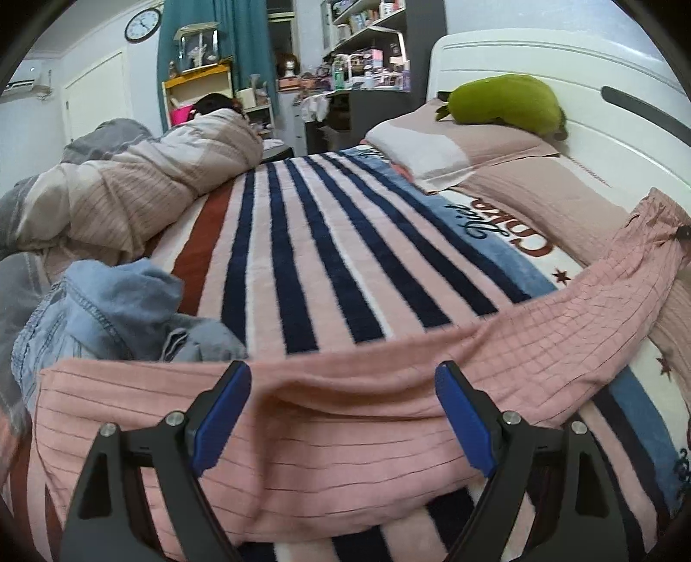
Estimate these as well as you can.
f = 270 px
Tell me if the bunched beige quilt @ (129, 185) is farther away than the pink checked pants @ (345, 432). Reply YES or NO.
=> YES
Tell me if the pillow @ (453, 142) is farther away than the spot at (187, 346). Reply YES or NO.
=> YES
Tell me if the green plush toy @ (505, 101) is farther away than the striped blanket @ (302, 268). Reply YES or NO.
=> YES
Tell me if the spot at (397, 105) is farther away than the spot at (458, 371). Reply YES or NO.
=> YES
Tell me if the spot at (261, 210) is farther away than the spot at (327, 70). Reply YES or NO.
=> NO
